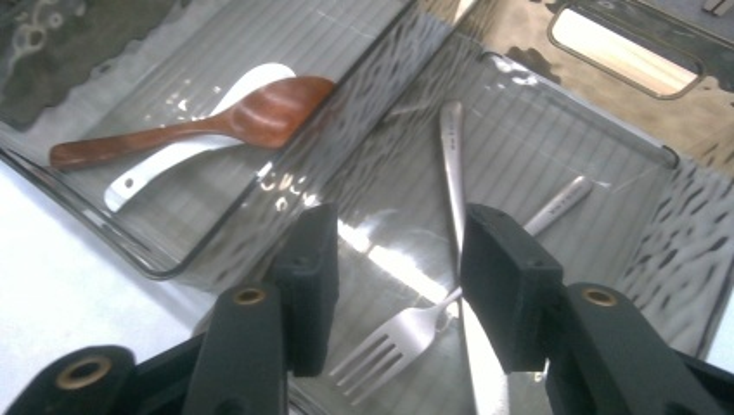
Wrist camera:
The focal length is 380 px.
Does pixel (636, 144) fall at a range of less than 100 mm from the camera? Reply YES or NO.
NO
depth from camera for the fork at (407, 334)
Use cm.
It's 20.4 cm away.
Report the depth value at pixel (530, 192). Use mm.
Depth: 237 mm.
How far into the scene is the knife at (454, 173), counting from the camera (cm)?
I'd estimate 23.0 cm.
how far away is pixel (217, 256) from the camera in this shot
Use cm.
I'd say 16.0 cm.
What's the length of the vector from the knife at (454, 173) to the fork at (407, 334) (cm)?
roughly 9.9 cm
